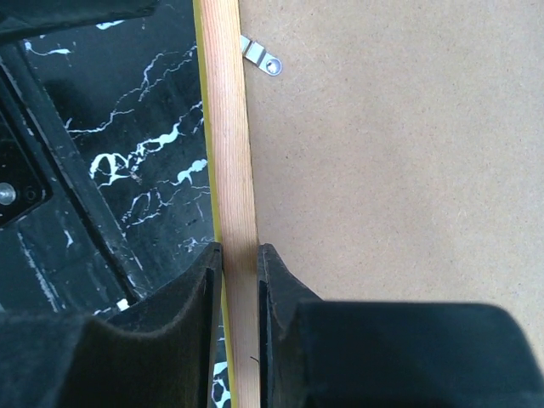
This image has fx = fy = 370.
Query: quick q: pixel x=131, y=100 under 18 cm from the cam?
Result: no
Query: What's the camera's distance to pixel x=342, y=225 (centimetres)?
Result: 28.4 cm
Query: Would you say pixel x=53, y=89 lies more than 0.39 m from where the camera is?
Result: no
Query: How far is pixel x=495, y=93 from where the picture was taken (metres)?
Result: 0.260 m
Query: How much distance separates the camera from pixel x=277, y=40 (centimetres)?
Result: 27.5 cm
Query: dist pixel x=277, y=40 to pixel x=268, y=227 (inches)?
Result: 5.6 in
